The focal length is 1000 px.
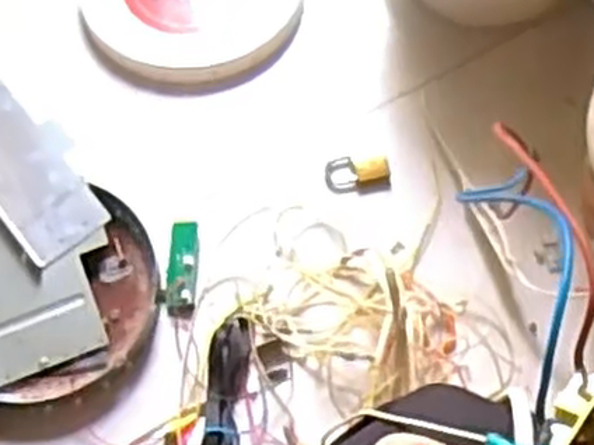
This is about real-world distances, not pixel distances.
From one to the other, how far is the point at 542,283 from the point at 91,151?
1.385 feet

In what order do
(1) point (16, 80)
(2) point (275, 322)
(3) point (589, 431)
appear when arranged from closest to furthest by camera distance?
(3) point (589, 431) < (2) point (275, 322) < (1) point (16, 80)

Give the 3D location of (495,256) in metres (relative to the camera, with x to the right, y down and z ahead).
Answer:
(0.175, 0.030, 0.871)

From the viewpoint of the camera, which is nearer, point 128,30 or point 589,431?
point 589,431

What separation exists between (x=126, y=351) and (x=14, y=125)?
238 mm

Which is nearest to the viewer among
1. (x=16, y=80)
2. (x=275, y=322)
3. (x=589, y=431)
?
(x=589, y=431)

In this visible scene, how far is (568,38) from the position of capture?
972 mm

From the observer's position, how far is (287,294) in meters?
0.874

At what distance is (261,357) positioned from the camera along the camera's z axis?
85.2 centimetres

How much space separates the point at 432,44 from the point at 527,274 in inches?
9.82

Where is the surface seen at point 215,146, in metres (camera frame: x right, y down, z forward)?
(-0.076, -0.072, 0.941)

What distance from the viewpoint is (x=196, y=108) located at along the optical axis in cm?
95.7

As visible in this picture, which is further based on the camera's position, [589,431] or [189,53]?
[189,53]

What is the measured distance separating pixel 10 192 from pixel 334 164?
0.944ft

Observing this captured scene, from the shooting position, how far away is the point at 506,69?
0.962m

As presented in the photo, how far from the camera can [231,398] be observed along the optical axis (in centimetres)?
83.5

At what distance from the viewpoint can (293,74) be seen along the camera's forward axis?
38.49 inches

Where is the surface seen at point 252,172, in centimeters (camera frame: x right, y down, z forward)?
(-4.0, -4.7, 92.8)

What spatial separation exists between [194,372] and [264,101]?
0.894 ft

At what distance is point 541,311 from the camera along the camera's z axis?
855 millimetres

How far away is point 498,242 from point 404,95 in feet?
0.594

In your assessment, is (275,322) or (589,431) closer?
(589,431)

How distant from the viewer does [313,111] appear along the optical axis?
95.6cm
